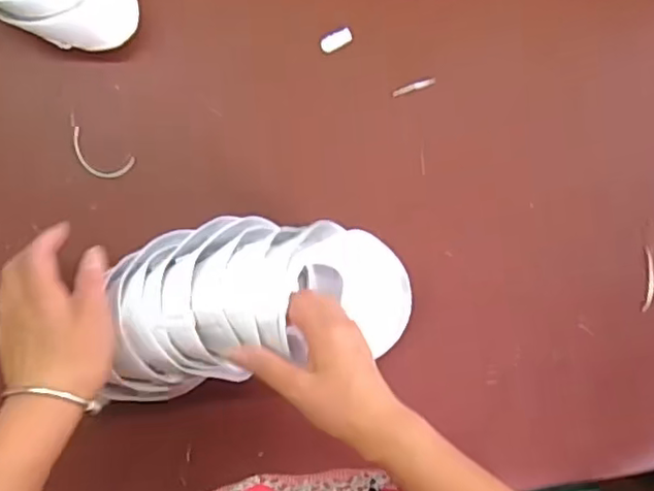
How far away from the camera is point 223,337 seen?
1.693 feet

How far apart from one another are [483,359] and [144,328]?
1.128 ft

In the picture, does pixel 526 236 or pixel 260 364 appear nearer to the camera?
pixel 260 364

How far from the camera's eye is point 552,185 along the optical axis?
672 millimetres

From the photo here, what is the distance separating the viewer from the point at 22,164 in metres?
0.592

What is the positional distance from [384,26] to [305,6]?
0.080 m

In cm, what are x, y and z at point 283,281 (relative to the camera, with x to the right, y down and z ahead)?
(-3.5, 2.8, 52.1)

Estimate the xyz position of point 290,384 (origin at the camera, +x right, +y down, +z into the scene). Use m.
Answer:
(-0.027, 0.102, 0.477)

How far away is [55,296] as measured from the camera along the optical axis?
0.479m

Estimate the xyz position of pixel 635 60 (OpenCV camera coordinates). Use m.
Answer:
(0.327, -0.196, 0.689)

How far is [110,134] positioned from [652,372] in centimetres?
59.0

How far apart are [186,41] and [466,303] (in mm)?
374

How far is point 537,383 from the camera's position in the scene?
0.671 m

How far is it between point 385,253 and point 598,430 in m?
0.302

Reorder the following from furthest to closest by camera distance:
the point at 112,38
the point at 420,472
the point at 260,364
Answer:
the point at 112,38, the point at 260,364, the point at 420,472

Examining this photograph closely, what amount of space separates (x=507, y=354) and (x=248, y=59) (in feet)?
1.286

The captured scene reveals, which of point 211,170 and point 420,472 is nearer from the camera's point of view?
point 420,472

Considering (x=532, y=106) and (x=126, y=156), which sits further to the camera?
(x=532, y=106)

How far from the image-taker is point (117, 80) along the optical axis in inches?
23.77

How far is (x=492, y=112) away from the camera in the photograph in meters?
0.666

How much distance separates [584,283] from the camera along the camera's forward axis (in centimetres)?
67.6

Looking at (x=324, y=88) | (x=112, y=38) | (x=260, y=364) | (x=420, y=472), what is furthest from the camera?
(x=324, y=88)

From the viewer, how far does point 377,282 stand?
58.8cm
